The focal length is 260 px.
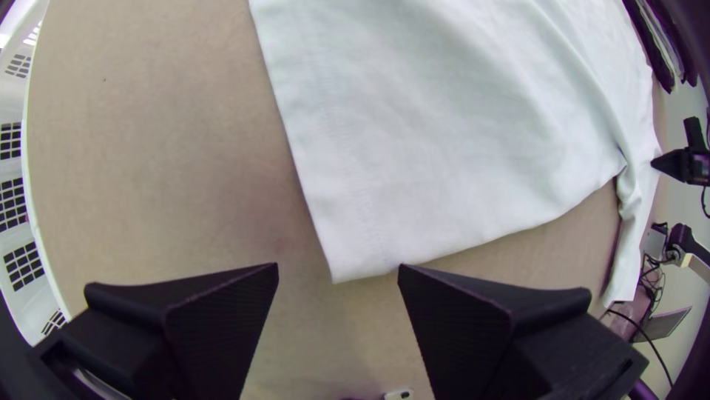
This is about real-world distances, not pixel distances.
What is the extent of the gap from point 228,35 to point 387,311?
0.607 ft

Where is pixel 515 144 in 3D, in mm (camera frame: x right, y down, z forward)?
(114, -39, 131)

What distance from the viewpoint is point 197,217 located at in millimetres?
124

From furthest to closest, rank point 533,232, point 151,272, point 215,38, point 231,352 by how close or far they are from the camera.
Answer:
point 533,232, point 151,272, point 215,38, point 231,352

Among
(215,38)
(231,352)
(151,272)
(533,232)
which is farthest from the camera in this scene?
(533,232)

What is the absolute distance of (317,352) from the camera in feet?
0.502

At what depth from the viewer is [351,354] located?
15.6cm

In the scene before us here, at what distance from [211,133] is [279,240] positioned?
0.066m

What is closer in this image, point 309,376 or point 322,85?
point 322,85

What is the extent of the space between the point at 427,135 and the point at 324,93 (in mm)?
58

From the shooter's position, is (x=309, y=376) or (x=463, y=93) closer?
(x=463, y=93)

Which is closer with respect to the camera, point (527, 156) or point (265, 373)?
point (527, 156)

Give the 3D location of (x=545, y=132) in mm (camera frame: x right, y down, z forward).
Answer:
(149, -51, 132)

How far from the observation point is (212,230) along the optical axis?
12.7 centimetres

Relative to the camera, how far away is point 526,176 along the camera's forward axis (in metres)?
0.138

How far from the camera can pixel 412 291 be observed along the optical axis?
0.093 m

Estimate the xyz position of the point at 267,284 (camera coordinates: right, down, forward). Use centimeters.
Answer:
(-2.7, 3.1, 9.4)

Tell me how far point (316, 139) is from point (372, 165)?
3.0 centimetres

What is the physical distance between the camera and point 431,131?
0.410ft

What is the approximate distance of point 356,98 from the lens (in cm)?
11.8

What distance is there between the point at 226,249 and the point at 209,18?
130 millimetres

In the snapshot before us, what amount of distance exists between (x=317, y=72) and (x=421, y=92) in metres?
0.055

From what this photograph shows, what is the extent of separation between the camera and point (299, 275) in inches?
5.42
